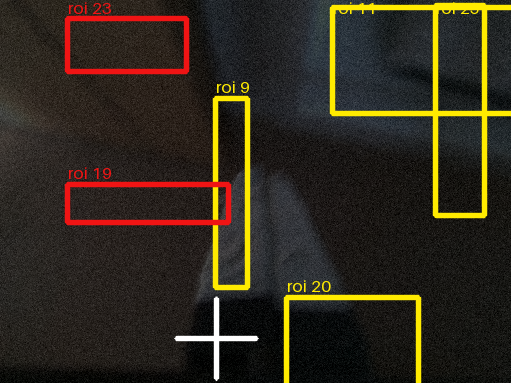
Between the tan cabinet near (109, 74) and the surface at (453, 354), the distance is seventy-five centimetres.
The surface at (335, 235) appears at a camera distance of seventy-one centimetres.
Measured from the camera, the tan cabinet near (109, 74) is forty-three centimetres away.
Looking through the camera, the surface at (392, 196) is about seventy-three centimetres away.
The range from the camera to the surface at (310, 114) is seventy-one centimetres.
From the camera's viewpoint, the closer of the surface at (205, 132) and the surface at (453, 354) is the surface at (205, 132).
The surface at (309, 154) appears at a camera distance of seventy-five centimetres.
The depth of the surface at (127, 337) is sixty-six centimetres.
